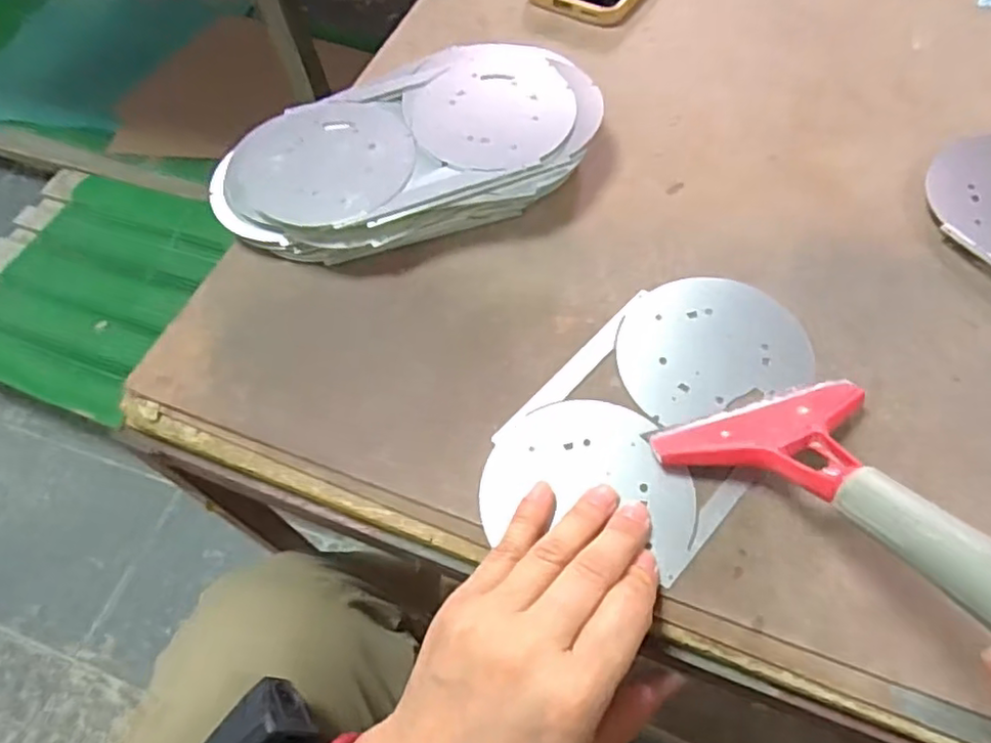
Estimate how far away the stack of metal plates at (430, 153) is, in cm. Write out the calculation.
Edge pixels: (215, 218), (601, 90)
Actual size ≈ 24.2 cm
Size in the image = √((601 − 215)² + (218 − 90)²) = 407 px
Focal length ≈ 660 px
Distance from the camera = focal length × actual size / size in the image = 660 × 24.2 / 407 = 39.2 cm
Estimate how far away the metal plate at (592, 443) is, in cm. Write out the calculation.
Edge pixels: (703, 277), (491, 547)
Actual size ≈ 16.5 cm
Size in the image = √((703 − 491)² + (547 − 277)²) = 343 px
Distance from the camera = focal length × actual size / size in the image = 660 × 16.5 / 343 = 31.7 cm
